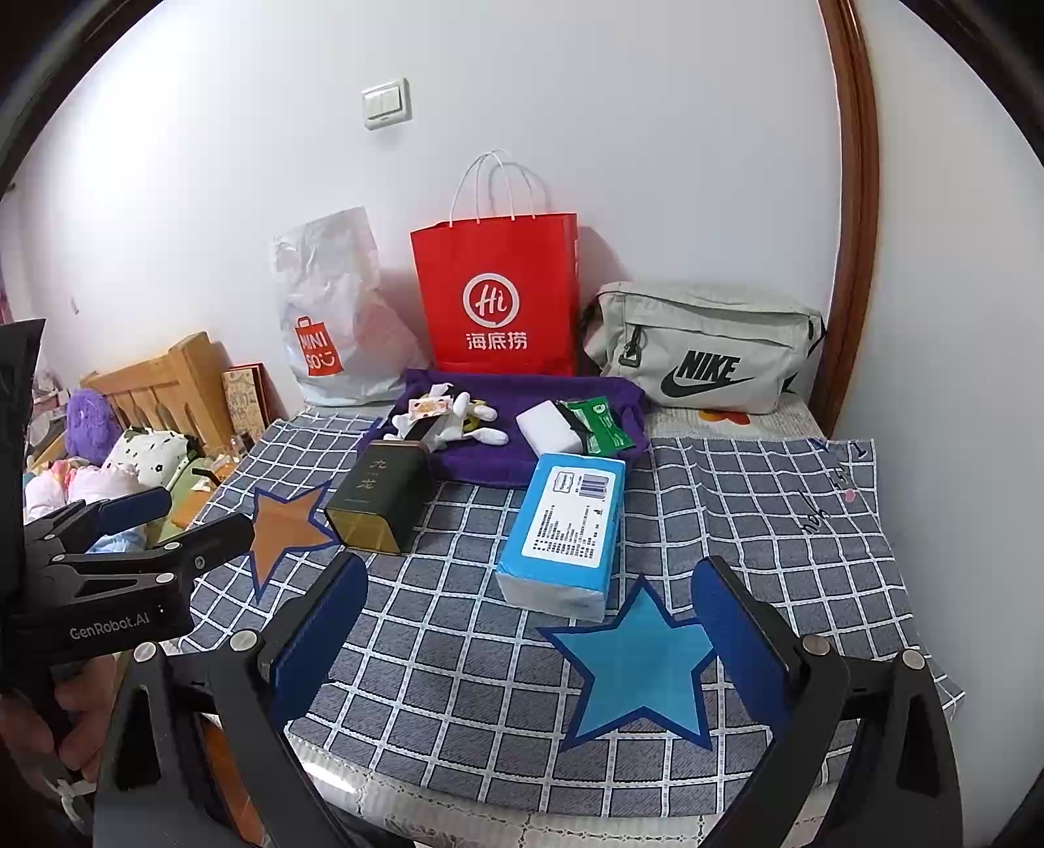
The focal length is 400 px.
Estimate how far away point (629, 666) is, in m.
0.278
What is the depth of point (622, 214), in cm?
55.5
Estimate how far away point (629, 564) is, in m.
0.364
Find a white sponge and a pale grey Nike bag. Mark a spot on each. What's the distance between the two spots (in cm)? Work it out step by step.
White sponge: pixel (545, 428), depth ≈ 47.6 cm
Pale grey Nike bag: pixel (693, 346), depth ≈ 52.0 cm
Gap in the image plane ≈ 24.2 cm
Depth gap = 52.0 − 47.6 = 4.4 cm
Total distance = √(gap in the image plane² + depth gap²) = √(24.2² + 4.4²) = 24.6 cm
